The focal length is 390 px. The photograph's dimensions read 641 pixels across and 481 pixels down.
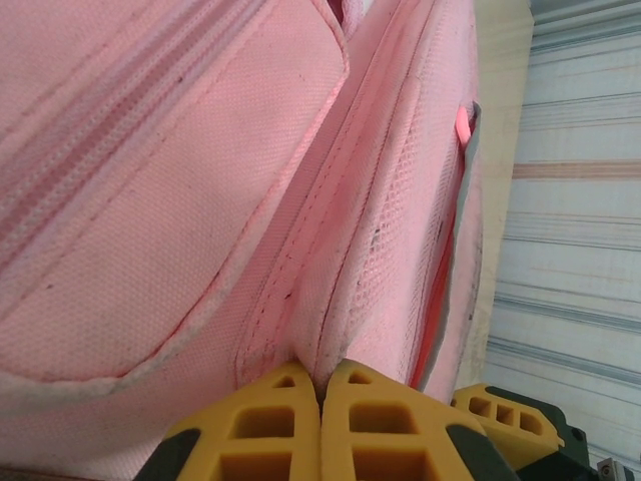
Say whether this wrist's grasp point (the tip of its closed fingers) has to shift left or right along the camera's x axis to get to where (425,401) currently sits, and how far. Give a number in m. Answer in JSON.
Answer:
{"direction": "right", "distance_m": 0.019}

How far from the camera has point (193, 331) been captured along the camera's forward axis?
83mm

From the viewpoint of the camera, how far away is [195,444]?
0.06 meters

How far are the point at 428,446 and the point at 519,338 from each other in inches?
25.77

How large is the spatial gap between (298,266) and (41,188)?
5.4cm

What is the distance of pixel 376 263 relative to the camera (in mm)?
90

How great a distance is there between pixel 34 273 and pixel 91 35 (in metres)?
0.04

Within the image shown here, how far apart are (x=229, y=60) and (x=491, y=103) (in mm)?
522

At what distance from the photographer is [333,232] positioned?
91mm

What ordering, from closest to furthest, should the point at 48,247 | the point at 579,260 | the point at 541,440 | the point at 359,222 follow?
the point at 48,247, the point at 359,222, the point at 541,440, the point at 579,260

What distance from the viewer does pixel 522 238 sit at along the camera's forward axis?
64.1 cm

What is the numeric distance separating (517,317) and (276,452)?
26.17 inches

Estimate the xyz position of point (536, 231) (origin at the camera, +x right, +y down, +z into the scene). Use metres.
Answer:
(0.357, -0.010, 0.630)

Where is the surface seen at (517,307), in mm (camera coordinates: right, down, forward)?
(326, 112, 630)

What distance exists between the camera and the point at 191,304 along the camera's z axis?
0.08 m

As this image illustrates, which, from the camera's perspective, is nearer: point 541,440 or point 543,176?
point 541,440

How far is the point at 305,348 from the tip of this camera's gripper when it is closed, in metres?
0.02

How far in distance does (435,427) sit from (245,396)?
0.115 ft

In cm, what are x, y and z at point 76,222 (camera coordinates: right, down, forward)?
(-4.0, -0.3, 6.5)

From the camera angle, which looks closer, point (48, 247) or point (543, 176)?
point (48, 247)

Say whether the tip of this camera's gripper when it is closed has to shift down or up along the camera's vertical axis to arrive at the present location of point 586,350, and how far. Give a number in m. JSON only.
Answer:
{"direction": "down", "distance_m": 0.130}

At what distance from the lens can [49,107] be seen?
0.207 feet

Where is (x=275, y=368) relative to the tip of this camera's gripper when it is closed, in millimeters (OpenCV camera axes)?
(-10, -6, -8)

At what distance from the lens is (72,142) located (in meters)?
0.06

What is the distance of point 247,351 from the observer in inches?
3.71

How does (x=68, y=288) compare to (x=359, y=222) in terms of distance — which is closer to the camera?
(x=68, y=288)

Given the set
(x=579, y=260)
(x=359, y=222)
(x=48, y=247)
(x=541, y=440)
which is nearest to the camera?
(x=48, y=247)
